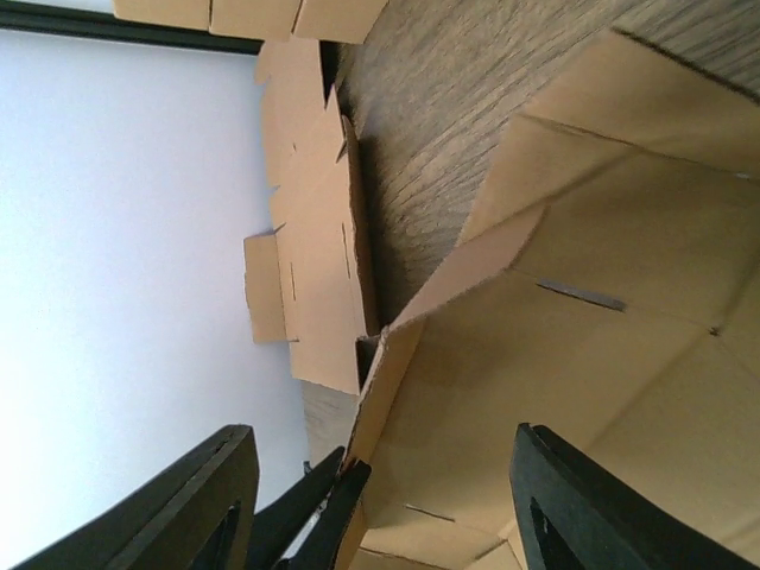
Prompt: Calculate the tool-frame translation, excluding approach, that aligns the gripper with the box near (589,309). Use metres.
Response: right 0.067m, up 0.000m

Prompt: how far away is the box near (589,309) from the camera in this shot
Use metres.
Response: 0.151m

